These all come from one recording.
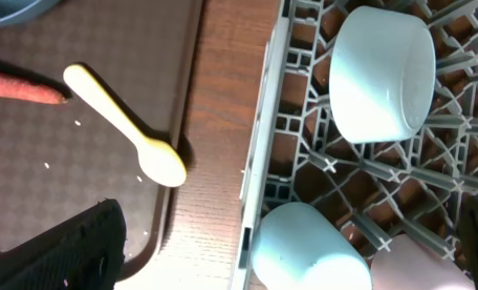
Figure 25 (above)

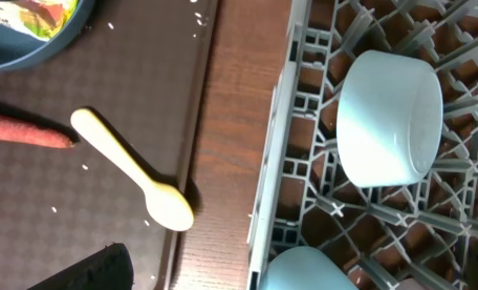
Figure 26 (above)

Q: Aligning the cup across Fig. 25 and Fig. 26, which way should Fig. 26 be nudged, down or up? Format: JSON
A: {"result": "up"}
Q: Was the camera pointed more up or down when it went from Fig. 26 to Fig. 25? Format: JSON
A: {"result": "down"}
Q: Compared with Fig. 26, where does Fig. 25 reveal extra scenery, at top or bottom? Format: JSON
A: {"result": "bottom"}
